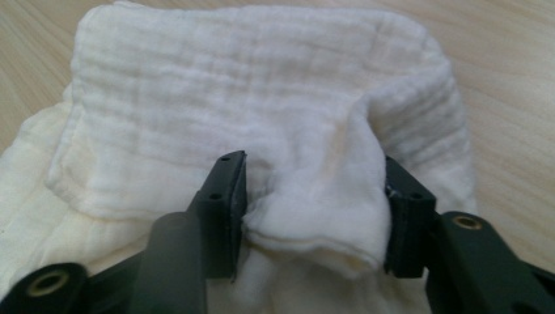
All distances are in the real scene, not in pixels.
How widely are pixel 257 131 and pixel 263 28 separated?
0.135ft

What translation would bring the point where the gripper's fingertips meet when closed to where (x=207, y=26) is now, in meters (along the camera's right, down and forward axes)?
(-0.037, -0.058, 0.001)

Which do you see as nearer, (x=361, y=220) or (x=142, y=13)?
(x=361, y=220)

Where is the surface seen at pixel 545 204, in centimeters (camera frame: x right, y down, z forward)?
(9.8, 1.8, 10.3)

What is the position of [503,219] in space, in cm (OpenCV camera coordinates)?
(8.2, 2.3, 10.2)

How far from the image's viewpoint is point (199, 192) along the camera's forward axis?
7.4 cm

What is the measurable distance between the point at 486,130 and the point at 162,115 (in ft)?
0.433

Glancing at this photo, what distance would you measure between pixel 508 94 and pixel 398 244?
10.2 cm

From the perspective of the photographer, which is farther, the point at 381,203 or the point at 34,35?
the point at 34,35

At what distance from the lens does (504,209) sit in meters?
0.104

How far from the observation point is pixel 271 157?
0.097 meters

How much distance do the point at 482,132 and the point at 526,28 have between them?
0.229 feet

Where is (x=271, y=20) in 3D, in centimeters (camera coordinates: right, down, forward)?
(-0.2, -5.3, 11.0)

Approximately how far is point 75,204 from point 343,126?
0.312ft

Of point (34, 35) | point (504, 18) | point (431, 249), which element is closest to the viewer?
point (431, 249)

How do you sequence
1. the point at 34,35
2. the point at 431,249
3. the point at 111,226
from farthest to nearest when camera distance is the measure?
the point at 34,35, the point at 111,226, the point at 431,249

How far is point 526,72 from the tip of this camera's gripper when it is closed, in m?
0.116

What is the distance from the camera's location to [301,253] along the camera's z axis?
7.6 cm

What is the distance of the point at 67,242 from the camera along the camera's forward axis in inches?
3.61

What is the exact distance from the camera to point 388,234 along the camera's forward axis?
0.072m

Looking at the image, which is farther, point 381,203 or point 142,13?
point 142,13

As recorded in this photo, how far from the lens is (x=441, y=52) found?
10.4cm

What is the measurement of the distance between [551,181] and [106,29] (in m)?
0.175

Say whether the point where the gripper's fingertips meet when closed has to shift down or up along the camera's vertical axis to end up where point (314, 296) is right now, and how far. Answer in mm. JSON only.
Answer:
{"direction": "down", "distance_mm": 34}

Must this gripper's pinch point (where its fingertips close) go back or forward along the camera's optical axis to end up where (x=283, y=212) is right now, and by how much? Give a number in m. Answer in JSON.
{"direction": "back", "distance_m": 0.034}

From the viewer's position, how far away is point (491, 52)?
0.136 m

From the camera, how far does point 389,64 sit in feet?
0.344
